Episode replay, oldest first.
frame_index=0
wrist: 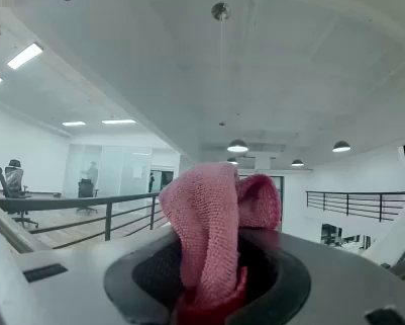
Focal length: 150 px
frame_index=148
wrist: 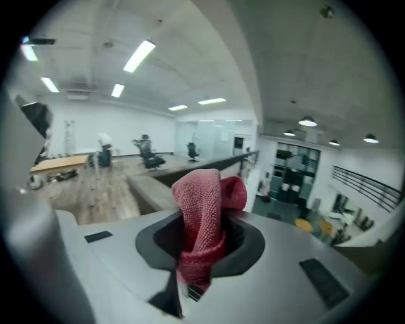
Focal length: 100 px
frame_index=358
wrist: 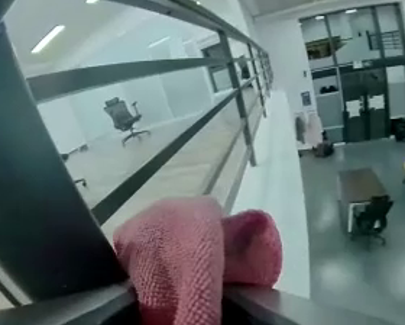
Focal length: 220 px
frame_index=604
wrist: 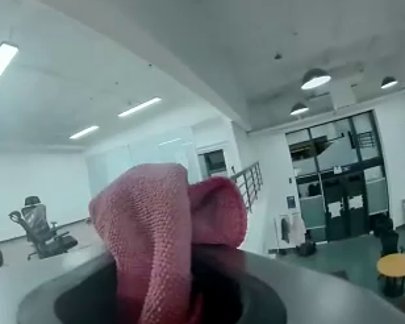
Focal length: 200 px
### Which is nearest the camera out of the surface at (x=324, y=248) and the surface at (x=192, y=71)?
surface at (x=192, y=71)

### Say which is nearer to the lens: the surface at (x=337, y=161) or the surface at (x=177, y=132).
surface at (x=177, y=132)

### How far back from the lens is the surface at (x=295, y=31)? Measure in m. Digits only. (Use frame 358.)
6.61

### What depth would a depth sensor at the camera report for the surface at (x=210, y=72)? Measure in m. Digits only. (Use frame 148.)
2.78

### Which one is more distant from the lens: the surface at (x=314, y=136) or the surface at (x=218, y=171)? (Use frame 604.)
surface at (x=218, y=171)

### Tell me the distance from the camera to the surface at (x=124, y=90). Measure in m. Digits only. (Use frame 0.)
1.70

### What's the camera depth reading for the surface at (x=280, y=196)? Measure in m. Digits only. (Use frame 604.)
8.13

